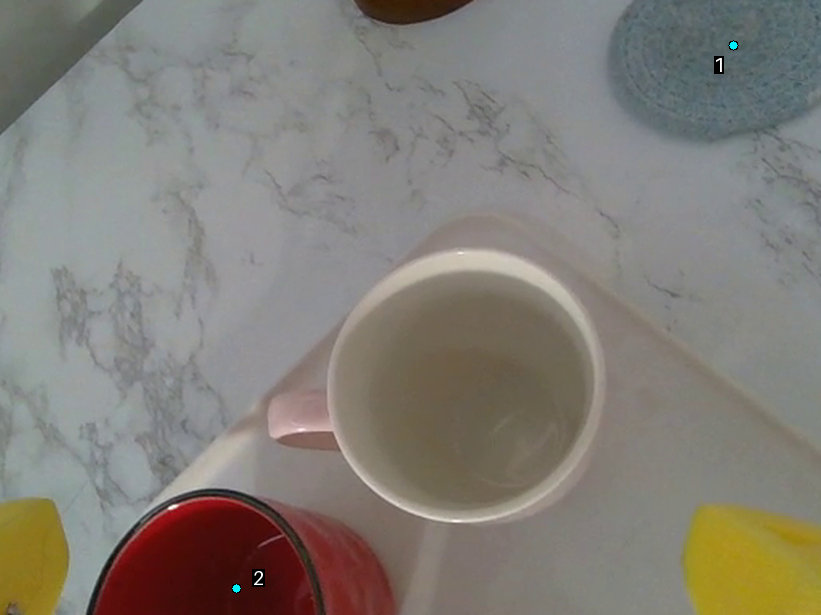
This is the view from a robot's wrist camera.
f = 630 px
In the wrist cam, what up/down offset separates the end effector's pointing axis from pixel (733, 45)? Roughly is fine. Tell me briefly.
Approximately 5 cm up.
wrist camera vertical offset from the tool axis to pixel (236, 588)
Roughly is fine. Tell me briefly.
16 cm down.
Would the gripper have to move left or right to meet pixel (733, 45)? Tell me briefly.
Looks like right.
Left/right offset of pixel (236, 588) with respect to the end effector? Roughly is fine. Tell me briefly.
For pixel (236, 588): 6 cm to the left.
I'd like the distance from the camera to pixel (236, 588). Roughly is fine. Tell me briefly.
Around 27 cm.
